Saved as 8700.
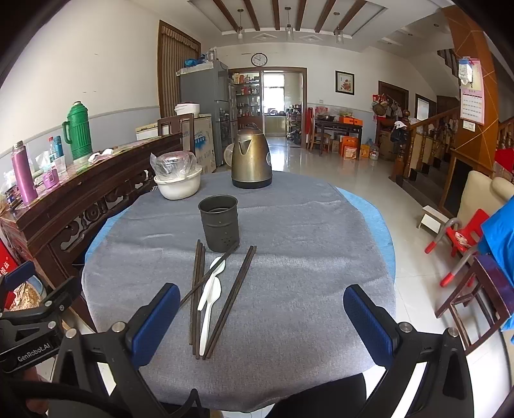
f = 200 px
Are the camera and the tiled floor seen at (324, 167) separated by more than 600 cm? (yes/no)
no
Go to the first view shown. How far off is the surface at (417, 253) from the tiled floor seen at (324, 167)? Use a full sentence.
The surface at (417, 253) lies at a distance from the tiled floor seen at (324, 167) of about 215 cm.
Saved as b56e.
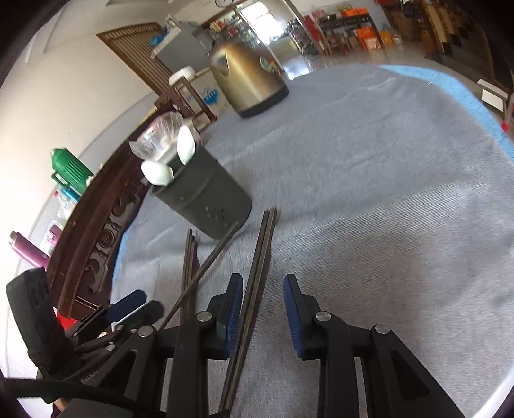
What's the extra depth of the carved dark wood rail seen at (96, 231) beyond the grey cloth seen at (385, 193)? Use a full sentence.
The distance from the camera to the carved dark wood rail seen at (96, 231) exceeds that to the grey cloth seen at (385, 193) by 29 cm.
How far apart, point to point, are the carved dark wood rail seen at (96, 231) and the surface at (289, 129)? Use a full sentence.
The distance from the carved dark wood rail seen at (96, 231) to the surface at (289, 129) is 57 cm.
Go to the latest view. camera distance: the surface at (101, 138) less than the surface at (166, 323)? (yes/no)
no
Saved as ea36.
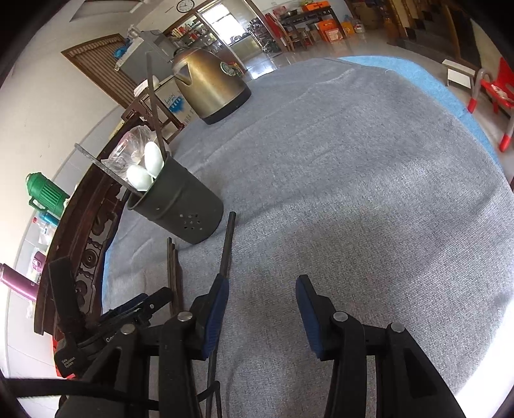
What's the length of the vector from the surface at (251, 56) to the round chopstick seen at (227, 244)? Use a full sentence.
The real-world distance between the surface at (251, 56) and the round chopstick seen at (227, 244) is approximately 484 cm.
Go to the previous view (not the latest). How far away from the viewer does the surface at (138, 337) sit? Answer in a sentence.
The distance between the camera and the surface at (138, 337) comes out to 6 cm.
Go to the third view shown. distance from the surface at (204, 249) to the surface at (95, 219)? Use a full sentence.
The surface at (204, 249) and the surface at (95, 219) sit about 52 cm from each other.
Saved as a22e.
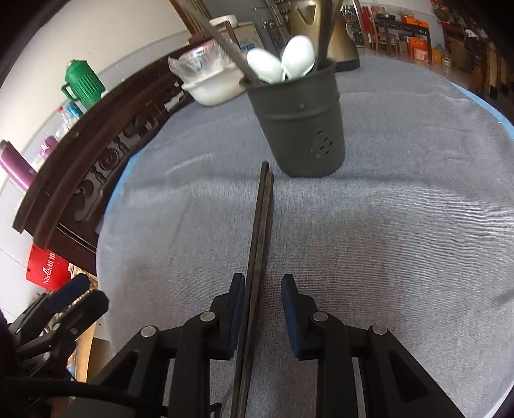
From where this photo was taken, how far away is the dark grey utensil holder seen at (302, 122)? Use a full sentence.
Looking through the camera, the dark grey utensil holder seen at (302, 122) is about 13 cm away.
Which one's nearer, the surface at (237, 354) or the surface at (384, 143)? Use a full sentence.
When the surface at (237, 354) and the surface at (384, 143) are compared by distance to the camera, the closer is the surface at (237, 354).
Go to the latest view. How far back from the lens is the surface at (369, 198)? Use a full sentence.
From where the picture was taken, the surface at (369, 198) is about 14 cm away.
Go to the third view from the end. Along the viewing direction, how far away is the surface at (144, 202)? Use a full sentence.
The surface at (144, 202) lies at roughly 55 cm from the camera.
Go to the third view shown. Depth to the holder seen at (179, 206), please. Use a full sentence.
The scene depth at the holder seen at (179, 206) is 20 cm.
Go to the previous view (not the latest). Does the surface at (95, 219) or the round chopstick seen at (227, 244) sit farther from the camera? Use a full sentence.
Of the pair the surface at (95, 219) and the round chopstick seen at (227, 244), the one farther out is the surface at (95, 219).
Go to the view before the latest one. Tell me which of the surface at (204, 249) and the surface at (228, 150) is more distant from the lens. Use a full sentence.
Comparing the surface at (204, 249) with the surface at (228, 150), the object at greater depth is the surface at (228, 150).
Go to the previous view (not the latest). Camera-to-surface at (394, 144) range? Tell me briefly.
The surface at (394, 144) sits 16 cm from the camera.
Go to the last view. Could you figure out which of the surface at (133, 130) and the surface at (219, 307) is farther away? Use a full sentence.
Checking the surface at (133, 130) against the surface at (219, 307), the farther from the camera turns out to be the surface at (133, 130).
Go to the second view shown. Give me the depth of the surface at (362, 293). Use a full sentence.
Relative to the camera, the surface at (362, 293) sits at a depth of 12 cm.
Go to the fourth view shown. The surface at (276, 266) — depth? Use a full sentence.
By my estimate, the surface at (276, 266) is 15 cm from the camera.
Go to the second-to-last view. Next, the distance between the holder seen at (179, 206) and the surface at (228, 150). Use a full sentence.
The distance separating the holder seen at (179, 206) and the surface at (228, 150) is roughly 17 cm.
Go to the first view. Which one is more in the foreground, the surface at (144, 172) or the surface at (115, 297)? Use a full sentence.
Between the surface at (144, 172) and the surface at (115, 297), the lens is nearest to the surface at (115, 297).
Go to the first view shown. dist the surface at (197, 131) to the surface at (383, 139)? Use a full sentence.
The surface at (383, 139) lies at a distance from the surface at (197, 131) of about 412 cm.
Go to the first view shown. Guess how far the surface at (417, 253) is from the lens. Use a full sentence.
The image puts the surface at (417, 253) at a depth of 120 cm.
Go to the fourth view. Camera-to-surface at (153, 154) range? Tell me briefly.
The surface at (153, 154) sits 36 cm from the camera.
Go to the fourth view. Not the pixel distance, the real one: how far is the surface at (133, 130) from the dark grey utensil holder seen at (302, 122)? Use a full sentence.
Going straight from the surface at (133, 130) to the dark grey utensil holder seen at (302, 122) covers 50 cm.
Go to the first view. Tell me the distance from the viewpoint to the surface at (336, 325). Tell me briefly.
The surface at (336, 325) sits 26 cm from the camera.
